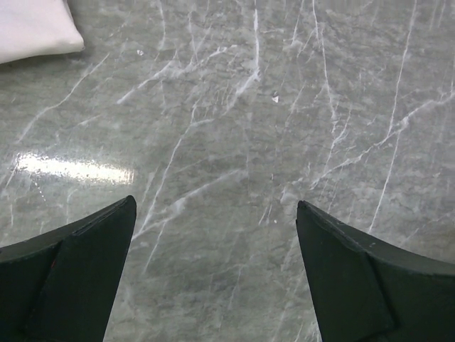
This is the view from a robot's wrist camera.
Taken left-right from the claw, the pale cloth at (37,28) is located 16.9 centimetres left.
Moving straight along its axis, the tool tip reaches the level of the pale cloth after 17.8 centimetres.
